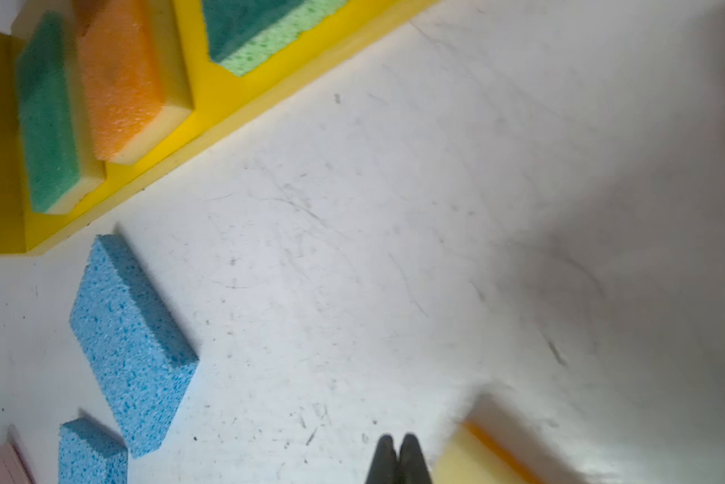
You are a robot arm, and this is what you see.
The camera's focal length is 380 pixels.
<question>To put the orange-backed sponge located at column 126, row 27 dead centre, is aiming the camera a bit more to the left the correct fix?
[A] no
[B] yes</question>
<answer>[B]</answer>
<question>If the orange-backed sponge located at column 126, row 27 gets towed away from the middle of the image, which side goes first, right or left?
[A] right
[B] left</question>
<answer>[B]</answer>
